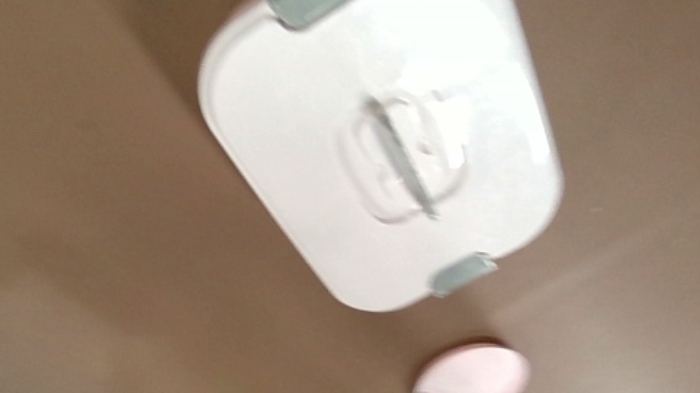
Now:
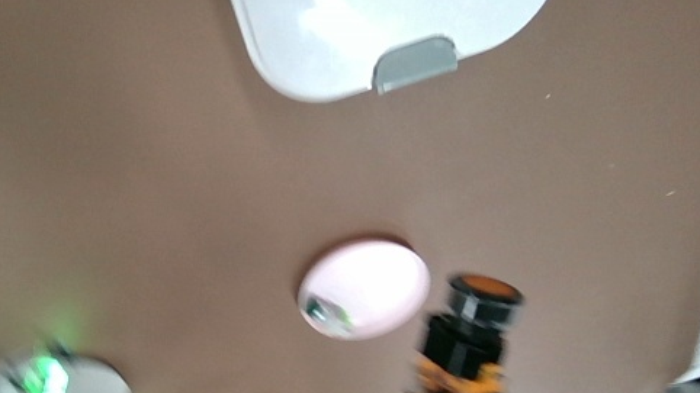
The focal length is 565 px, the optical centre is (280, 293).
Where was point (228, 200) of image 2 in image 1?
[340, 346]
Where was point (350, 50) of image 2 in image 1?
[407, 278]
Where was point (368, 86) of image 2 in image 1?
[427, 294]
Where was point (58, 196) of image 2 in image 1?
[212, 373]
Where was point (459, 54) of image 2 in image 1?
[494, 257]
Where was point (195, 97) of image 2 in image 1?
[299, 289]
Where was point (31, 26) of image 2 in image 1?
[177, 279]
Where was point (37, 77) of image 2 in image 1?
[185, 306]
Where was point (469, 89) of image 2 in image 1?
hidden
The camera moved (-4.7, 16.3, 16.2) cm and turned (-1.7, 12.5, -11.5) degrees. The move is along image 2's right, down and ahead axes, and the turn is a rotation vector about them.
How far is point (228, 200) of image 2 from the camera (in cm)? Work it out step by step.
Same point in image 1: (340, 346)
Lens distortion: small
Corrected for the turn = (340, 346) rotated by (1.7, -12.5, 11.5) degrees = (207, 328)
Parallax in y = 328 − 200 = 128 px
Pixels from centre = 328 − 293 = 35 px
Depth = (focal length × move down − pixels from centre × move ahead) ÷ parallax = (565 × 16.3 − 35 × 16.2) ÷ 128 = (9209.5 − 567) ÷ 128 = 8642.5 ÷ 128 = 67.5 cm
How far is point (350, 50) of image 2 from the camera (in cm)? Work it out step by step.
Same point in image 1: (407, 278)
Lens distortion: small
Corrected for the turn = (407, 278) rotated by (1.7, -12.5, 11.5) degrees = (285, 275)
Parallax in y = 275 − 50 = 225 px
Pixels from centre = 275 − 293 = -18 px
Depth = (focal length × move down − pixels from centre × move ahead) ÷ parallax = (565 × 16.3 − (-18) × 16.2) ÷ 225 = (9209.5 − (-291.6)) ÷ 225 = 9501.1 ÷ 225 = 42.2 cm
